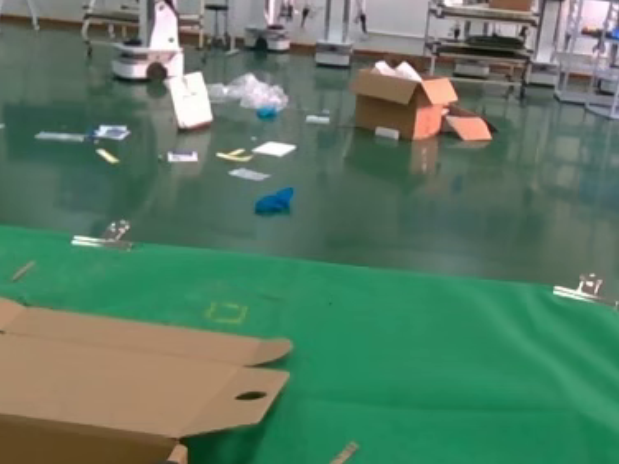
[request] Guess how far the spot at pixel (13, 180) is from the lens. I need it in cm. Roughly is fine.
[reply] 318
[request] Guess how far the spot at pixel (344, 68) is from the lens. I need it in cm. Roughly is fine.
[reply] 622
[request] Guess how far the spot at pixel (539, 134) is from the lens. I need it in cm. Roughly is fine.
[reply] 460
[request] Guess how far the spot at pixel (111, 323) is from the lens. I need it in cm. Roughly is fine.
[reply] 66
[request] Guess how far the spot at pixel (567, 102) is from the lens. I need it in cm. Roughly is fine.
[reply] 557
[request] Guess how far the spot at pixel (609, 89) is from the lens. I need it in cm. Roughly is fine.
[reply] 564
